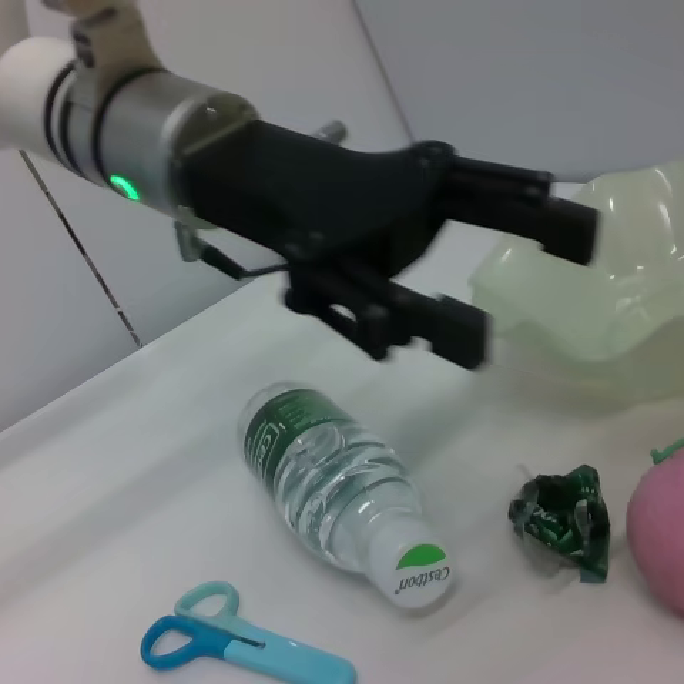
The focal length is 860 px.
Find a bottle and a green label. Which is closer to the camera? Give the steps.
Bottle: at (341, 488), depth ~ 36.9 cm
Green label: at (294, 412), depth ~ 43.3 cm
Compare the depths: 36.9 < 43.3
Closer to the camera: bottle
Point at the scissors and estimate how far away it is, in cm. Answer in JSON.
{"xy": [227, 637], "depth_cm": 38.6}
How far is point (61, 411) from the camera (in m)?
0.771
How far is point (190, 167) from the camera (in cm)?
33.8
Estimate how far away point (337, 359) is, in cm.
61.5
